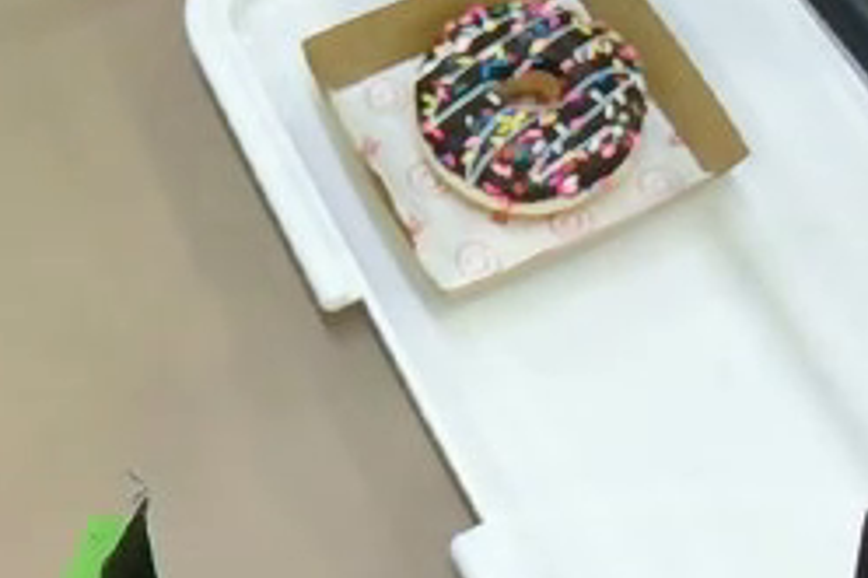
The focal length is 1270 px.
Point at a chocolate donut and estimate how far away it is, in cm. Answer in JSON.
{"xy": [530, 92], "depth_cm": 50.4}
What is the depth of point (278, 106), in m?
0.518
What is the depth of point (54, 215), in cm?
50.9
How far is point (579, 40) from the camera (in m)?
0.514
